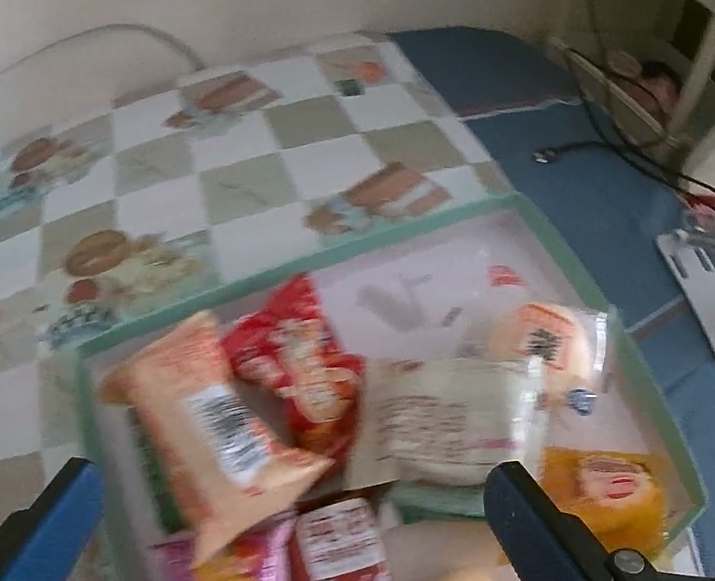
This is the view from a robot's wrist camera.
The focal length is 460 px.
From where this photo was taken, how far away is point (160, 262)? Around 28.1 centimeters.
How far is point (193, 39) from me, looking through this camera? Around 38.5 centimeters.
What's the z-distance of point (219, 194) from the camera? Around 31.5 centimeters.
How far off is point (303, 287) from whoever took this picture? Around 23.3 centimeters.
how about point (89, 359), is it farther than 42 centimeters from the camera No.
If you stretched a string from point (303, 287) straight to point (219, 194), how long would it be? Around 12.8 centimeters.
